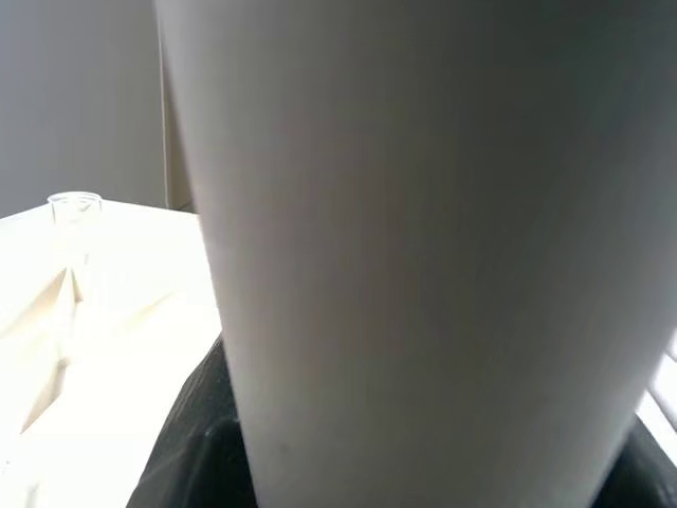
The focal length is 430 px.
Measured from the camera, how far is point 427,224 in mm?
45

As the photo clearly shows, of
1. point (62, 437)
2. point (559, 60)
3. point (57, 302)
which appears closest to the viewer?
point (559, 60)

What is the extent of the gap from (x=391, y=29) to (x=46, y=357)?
289 mm

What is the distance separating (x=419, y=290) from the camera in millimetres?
48

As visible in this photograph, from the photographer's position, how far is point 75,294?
317 millimetres

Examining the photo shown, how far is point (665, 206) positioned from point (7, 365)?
11.96 inches

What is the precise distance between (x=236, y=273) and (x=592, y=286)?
0.044 meters

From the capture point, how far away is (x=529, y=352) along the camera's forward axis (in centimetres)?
5.0

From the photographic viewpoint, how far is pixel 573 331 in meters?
0.050

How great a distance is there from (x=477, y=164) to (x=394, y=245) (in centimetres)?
1.2

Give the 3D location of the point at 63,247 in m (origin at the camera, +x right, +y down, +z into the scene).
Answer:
(-0.239, -0.002, 0.370)

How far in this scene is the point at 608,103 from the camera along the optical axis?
0.042 metres

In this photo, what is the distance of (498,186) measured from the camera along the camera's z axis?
1.71 inches

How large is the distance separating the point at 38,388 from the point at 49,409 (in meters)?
0.020

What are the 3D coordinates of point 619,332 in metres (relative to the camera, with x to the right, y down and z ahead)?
(0.034, 0.010, 0.052)

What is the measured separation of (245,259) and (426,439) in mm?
34

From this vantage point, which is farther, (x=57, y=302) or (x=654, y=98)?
(x=57, y=302)

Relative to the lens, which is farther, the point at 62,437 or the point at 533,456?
the point at 62,437

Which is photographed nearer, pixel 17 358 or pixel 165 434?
pixel 165 434

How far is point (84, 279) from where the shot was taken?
33.7cm

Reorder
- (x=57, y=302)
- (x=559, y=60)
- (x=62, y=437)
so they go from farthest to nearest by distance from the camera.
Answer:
(x=57, y=302) > (x=62, y=437) > (x=559, y=60)

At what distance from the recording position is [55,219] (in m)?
0.402

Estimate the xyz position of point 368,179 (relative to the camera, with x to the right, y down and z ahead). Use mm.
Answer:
(3, -7, 46)
